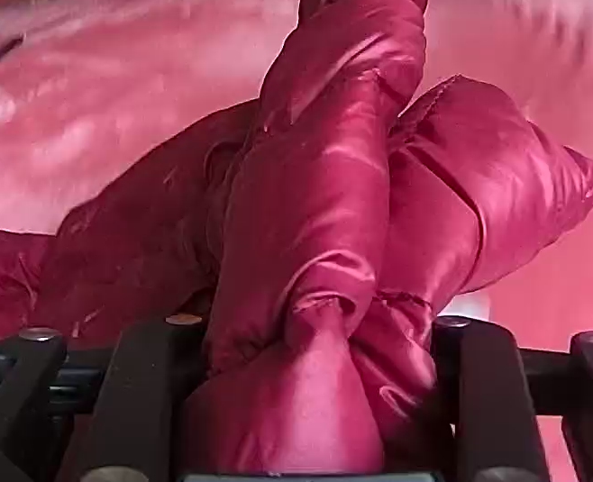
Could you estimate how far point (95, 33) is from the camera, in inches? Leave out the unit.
38
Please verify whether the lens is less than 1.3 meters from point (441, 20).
Yes.
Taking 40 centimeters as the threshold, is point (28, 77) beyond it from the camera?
Yes.
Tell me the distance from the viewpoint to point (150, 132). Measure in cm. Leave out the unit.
61
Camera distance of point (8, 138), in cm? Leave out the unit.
67
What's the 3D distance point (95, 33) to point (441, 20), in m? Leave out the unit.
0.55
